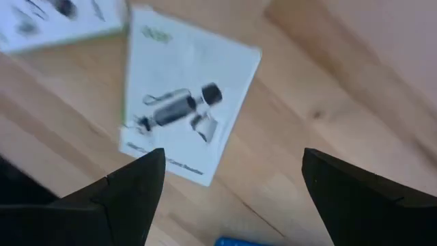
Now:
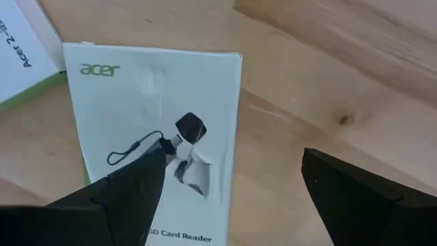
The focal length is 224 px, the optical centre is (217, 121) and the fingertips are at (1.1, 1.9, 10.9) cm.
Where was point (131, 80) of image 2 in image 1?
[175, 49]
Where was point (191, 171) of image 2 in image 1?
[203, 124]
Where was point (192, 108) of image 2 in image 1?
[215, 80]
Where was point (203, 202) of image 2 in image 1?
[204, 146]
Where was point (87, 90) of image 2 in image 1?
[144, 48]
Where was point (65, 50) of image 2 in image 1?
[135, 14]
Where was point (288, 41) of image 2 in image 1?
[295, 51]
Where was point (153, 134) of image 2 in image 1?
[183, 90]
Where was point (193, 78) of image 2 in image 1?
[222, 60]
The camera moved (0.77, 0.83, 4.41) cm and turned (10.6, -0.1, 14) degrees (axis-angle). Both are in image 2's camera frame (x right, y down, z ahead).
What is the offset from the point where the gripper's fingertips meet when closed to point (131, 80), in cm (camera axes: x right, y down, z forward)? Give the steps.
Same point in image 1: (175, 49)
Lens distortion: small
Corrected for the turn = (175, 49) rotated by (-10.6, 0.1, -14) degrees = (166, 104)
Disparity in x = 166 - 131 = 35 px
Pixels from centre = 166 - 217 = -51 px
Depth = (focal length * move right - pixels from centre * move ahead) / disparity = (224 * 0.77 - (-51) * 4.41) / 35 = (172.48 - (-224.91)) / 35 = 397.39 / 35 = 11.4 cm
Right of the camera = (x - centre x) * depth / focal length = (131 - 217) * 11.4 / 224 = -4.4 cm
Down from the camera = (y - centre y) * depth / focal length = (80 - 121) * 11.4 / 224 = -2.1 cm
Offset = (right, down, depth) - fingertips = (-4.4, -2.1, 11.4) - (1.1, 1.9, 10.9) = (-5.5, -4.0, 0.5) cm
Would the fingertips close on that exact spot? no
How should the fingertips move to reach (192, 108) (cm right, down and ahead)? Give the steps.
Same point in image 1: (215, 80)
Lens distortion: small
Corrected for the turn = (215, 80) rotated by (-10.6, 0.1, -14) degrees = (211, 123)
Disparity in x = 211 - 192 = 19 px
Pixels from centre = 211 - 217 = -6 px
Depth = (focal length * move right - pixels from centre * move ahead) / disparity = (224 * 0.77 - (-6) * 4.41) / 19 = (172.48 - (-26.46)) / 19 = 198.94 / 19 = 10.5 cm
Right of the camera = (x - centre x) * depth / focal length = (192 - 217) * 10.5 / 224 = -1.2 cm
Down from the camera = (y - centre y) * depth / focal length = (108 - 121) * 10.5 / 224 = -0.6 cm
Offset = (right, down, depth) - fingertips = (-1.2, -0.6, 10.5) - (1.1, 1.9, 10.9) = (-2.3, -2.5, -0.4) cm
Would the fingertips close on that exact spot? no
